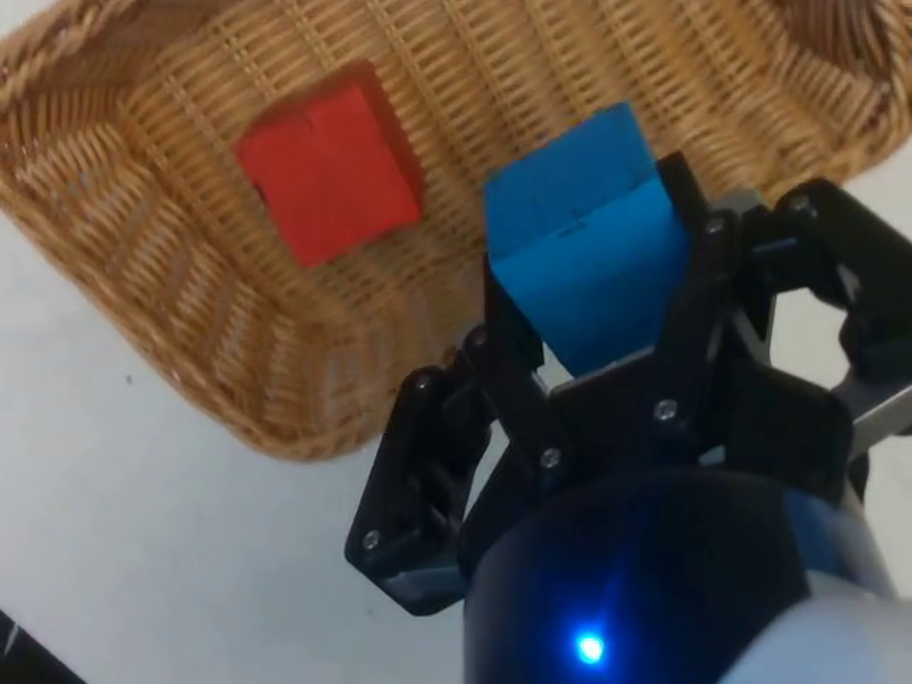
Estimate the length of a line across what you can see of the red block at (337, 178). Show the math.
Real size: about 5.5 cm
Edges: (297, 97), (368, 239)
Size in the image = sqrt((368 - 297)^2 + (239 - 97)^2) = 159 px
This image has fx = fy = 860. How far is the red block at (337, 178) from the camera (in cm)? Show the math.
Distance from the camera = focal length * real size / size in the image = 860 * 5.5 / 159 = 29.7 cm
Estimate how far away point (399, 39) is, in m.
0.327
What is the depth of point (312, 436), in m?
0.363
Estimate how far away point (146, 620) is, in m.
0.495
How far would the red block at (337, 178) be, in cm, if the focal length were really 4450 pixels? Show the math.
Distance from the camera = focal length * real size / size in the image = 4450 * 5.5 / 159 = 153.9 cm
